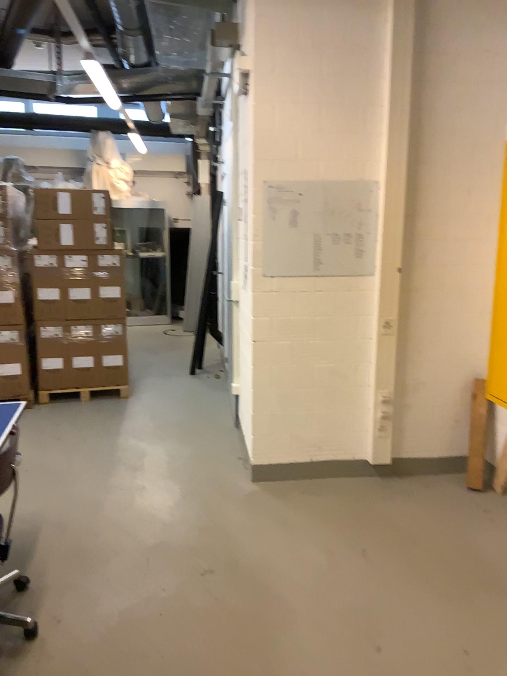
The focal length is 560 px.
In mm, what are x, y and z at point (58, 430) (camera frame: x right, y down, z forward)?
(-1505, 773, 4355)

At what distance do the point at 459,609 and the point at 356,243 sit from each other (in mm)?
1950

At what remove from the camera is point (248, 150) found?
3178 millimetres

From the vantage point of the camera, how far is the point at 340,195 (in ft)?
10.6

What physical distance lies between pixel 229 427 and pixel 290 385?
1205 mm

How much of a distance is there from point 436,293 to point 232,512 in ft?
5.81

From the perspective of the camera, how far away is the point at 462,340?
11.5 ft

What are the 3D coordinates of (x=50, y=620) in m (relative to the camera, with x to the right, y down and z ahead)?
(-0.81, 1.16, 2.26)

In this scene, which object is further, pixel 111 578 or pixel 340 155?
pixel 340 155

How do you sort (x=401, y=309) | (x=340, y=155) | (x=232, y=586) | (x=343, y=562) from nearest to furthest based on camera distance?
(x=232, y=586) → (x=343, y=562) → (x=340, y=155) → (x=401, y=309)

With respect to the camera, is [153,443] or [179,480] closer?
[179,480]

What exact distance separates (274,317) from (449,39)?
6.03 ft

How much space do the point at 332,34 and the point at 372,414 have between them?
7.18 ft

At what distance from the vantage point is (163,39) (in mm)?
4555

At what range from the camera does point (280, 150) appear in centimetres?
316

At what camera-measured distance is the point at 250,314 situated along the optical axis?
3.33 metres

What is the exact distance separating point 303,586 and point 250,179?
2.13m

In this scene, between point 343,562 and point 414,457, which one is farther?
point 414,457

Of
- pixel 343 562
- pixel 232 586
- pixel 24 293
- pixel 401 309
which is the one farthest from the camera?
pixel 24 293

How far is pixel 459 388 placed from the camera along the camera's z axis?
11.7 feet

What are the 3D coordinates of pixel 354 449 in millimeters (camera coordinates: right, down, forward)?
(642, 749, 3561)

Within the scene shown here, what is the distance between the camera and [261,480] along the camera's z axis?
3477mm

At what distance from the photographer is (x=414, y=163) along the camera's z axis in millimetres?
3273
